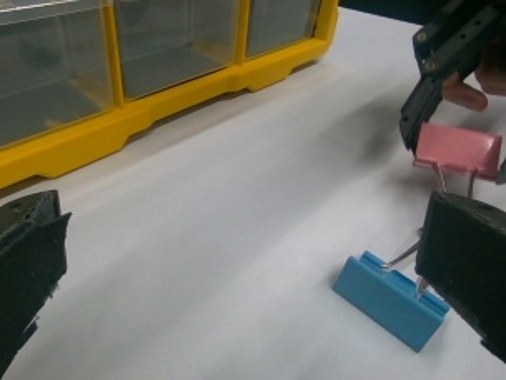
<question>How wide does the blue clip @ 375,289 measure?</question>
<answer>The blue clip @ 375,289: about 2.3 cm.</answer>
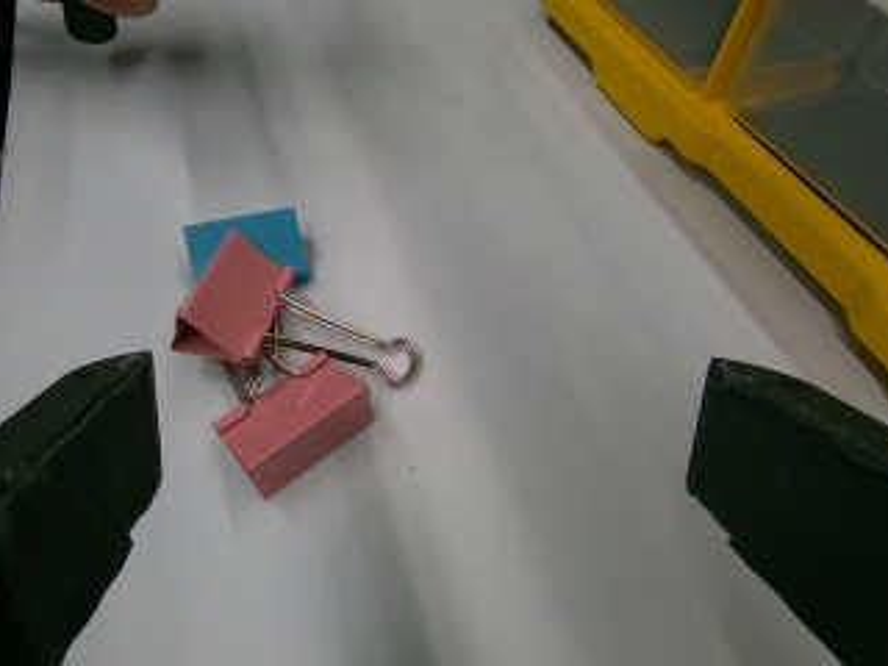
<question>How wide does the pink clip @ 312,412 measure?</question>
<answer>The pink clip @ 312,412: about 2.6 cm.</answer>
